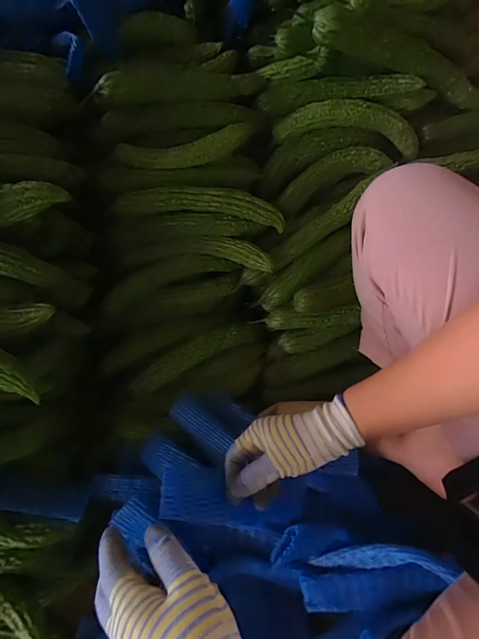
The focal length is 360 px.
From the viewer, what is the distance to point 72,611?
51.7cm

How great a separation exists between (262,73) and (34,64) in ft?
1.216

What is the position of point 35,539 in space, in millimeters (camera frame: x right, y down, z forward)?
(-270, 291, 478)

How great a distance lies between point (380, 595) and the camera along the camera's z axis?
0.474 m

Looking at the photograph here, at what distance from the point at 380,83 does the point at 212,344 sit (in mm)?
503

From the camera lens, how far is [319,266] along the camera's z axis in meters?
0.595

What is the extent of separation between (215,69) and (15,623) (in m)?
0.833

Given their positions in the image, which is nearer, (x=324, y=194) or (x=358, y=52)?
(x=358, y=52)

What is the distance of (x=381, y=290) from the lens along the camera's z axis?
1.382 feet

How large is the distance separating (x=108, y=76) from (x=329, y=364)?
56.9 cm

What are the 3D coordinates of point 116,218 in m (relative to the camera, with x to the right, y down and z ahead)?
(-0.197, -0.161, 0.580)

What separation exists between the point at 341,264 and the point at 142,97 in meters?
0.405

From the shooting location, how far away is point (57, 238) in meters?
0.554

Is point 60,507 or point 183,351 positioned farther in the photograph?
point 183,351

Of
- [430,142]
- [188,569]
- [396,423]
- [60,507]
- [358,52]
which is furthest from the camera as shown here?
[430,142]

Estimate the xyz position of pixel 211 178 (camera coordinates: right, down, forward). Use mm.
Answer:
(-48, -239, 616)

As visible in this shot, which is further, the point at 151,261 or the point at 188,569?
the point at 151,261

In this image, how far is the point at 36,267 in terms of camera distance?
1.526ft

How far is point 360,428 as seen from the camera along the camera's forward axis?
0.335m

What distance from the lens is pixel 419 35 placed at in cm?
56.9

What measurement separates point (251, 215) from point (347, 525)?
49.3cm

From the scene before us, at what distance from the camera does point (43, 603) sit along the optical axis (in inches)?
19.27

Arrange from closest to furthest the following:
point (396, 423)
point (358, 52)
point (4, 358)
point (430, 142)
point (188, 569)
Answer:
point (188, 569) < point (396, 423) < point (4, 358) < point (358, 52) < point (430, 142)
